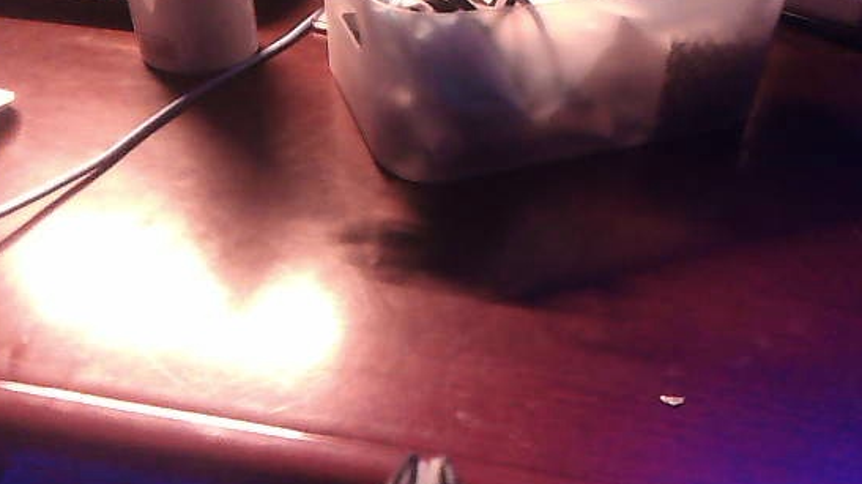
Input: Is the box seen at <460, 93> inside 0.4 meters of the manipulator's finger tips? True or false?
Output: true
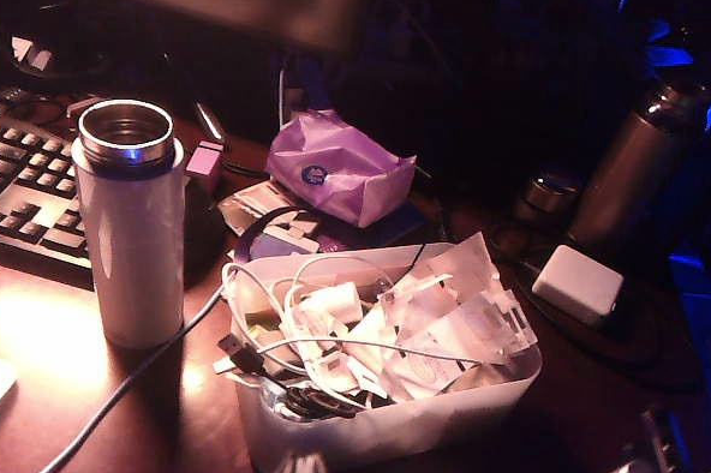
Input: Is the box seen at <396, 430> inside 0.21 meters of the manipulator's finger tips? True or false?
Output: false
